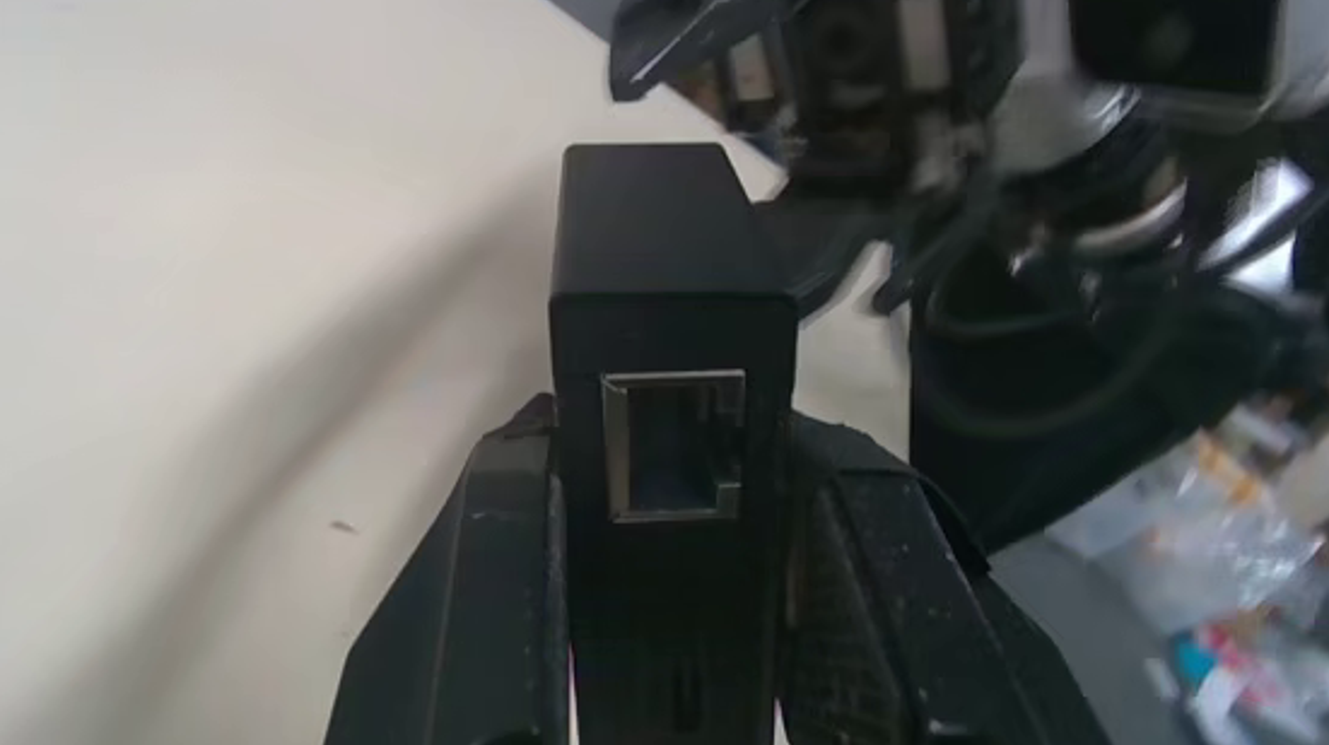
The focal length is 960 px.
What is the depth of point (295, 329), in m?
0.257
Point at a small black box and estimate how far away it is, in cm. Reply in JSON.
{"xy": [669, 302], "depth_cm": 7.7}
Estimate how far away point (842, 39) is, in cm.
18.2
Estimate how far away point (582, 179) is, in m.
0.101
